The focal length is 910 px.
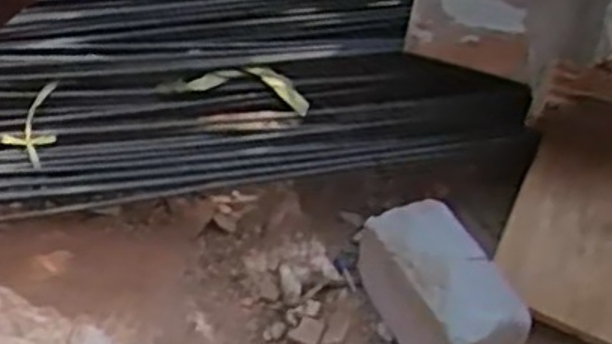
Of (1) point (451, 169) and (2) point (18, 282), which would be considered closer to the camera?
(2) point (18, 282)

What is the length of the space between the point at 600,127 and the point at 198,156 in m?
0.494

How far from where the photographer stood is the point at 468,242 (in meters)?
1.043

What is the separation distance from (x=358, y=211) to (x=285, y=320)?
20.7 centimetres

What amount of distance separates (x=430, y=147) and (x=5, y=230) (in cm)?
54.6

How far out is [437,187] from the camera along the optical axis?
1.198 m

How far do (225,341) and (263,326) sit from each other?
47 mm

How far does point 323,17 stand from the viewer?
1.342 metres

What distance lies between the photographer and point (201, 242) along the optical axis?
1135 mm

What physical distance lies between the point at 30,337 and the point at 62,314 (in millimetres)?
44

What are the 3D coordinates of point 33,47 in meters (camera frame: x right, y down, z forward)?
(-0.378, -0.173, 1.237)

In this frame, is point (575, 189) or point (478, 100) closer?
point (575, 189)

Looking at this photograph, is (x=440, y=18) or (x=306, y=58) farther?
(x=306, y=58)

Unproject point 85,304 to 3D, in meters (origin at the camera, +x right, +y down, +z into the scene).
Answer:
(-0.257, 0.154, 1.043)

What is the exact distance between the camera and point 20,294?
105.1 cm

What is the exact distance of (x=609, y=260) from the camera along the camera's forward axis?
1.088 metres

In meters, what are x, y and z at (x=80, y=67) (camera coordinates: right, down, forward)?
(-0.301, -0.140, 1.194)

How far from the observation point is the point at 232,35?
4.235ft

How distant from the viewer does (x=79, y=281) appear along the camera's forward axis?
1.073 meters

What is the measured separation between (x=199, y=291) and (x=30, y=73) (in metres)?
0.386

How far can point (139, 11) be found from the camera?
132.2cm
